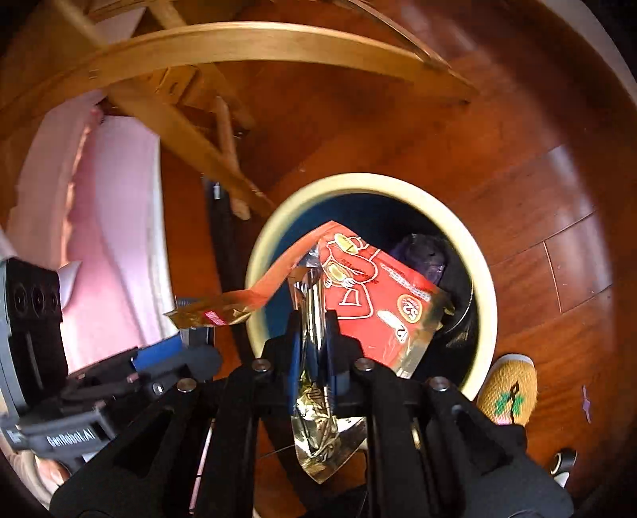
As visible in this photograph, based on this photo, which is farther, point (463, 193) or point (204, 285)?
point (204, 285)

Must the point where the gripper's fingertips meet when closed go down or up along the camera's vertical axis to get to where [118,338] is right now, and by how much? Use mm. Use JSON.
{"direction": "down", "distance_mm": 109}

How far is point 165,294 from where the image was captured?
1.299 ft

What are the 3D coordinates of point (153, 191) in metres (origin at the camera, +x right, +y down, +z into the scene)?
(-0.336, -0.127, 0.433)

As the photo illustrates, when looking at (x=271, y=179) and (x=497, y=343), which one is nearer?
(x=497, y=343)

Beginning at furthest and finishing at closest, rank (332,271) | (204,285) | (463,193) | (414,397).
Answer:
1. (204,285)
2. (463,193)
3. (332,271)
4. (414,397)

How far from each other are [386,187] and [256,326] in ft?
0.63

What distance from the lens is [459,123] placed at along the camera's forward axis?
0.34 metres

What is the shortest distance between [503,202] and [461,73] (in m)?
0.27

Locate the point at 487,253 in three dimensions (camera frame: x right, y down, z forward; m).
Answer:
(0.289, 0.003, 0.330)

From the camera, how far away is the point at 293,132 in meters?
0.59

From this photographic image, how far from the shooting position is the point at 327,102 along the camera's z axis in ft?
1.71

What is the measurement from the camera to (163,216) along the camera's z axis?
45.0 centimetres

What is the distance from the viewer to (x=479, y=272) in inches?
5.28

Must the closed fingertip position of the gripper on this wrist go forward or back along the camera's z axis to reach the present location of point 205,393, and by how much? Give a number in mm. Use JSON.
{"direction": "back", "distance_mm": 62}

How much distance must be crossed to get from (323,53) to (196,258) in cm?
45.7

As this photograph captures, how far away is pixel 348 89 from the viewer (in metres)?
0.48

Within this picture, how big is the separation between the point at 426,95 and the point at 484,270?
1.344ft

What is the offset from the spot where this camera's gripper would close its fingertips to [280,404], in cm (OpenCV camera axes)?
(-1.1, 1.1, -6.4)

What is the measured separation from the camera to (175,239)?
1.520 feet

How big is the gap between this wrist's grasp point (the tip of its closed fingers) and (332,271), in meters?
0.03

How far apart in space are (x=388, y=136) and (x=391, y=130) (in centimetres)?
1.3

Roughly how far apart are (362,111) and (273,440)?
0.85 m

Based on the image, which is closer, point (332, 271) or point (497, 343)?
point (332, 271)

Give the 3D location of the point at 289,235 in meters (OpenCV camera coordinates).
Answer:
(-0.023, -0.016, 0.245)

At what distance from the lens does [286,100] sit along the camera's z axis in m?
0.61

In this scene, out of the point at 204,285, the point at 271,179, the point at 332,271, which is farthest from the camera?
the point at 271,179
